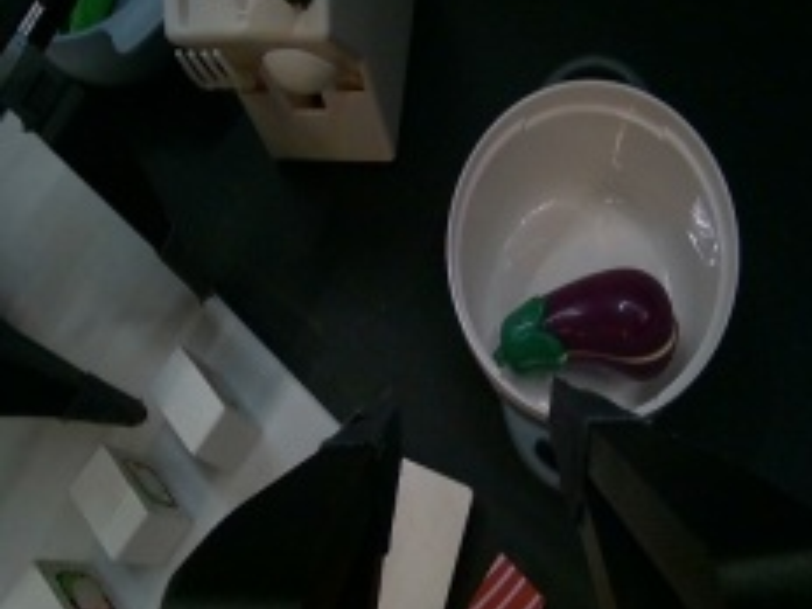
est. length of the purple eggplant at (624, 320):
70 mm.
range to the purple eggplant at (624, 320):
227 mm.
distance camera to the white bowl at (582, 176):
262 mm.
